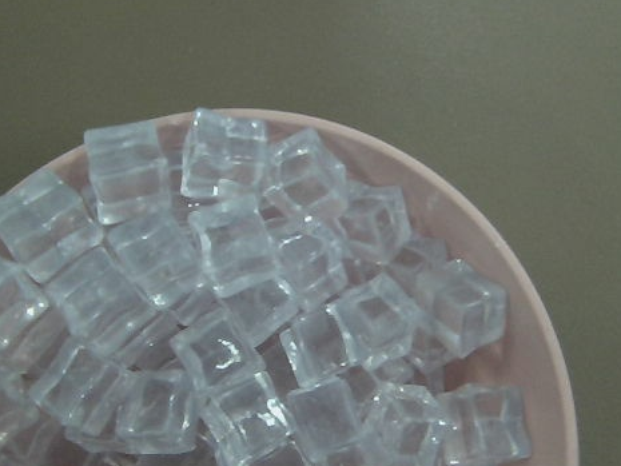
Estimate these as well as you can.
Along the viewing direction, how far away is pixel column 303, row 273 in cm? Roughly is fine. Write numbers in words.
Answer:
twenty-one centimetres
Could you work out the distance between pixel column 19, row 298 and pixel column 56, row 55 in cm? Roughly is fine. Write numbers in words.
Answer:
sixteen centimetres
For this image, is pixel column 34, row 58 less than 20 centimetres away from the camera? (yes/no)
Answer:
no
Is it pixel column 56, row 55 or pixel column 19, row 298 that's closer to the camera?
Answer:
pixel column 19, row 298
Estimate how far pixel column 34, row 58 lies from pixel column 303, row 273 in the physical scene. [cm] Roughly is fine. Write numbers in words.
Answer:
nineteen centimetres
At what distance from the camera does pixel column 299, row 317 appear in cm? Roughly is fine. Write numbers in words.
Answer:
twenty-one centimetres
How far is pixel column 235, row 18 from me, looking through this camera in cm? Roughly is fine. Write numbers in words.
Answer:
thirty-two centimetres
